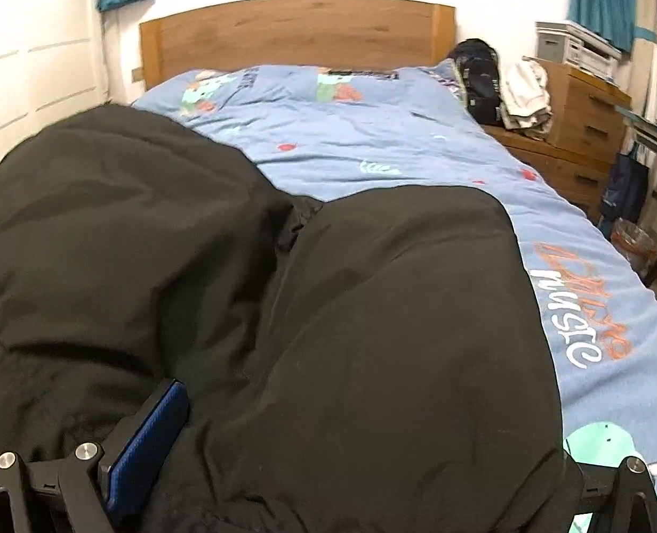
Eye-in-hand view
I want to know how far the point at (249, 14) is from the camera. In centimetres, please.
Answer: about 118.9 centimetres
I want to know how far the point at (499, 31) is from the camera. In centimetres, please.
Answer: about 115.9 centimetres
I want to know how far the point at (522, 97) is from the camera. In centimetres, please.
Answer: about 114.8 centimetres
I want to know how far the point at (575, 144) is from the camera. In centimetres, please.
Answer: about 112.9 centimetres
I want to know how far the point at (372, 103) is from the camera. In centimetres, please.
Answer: about 104.7 centimetres
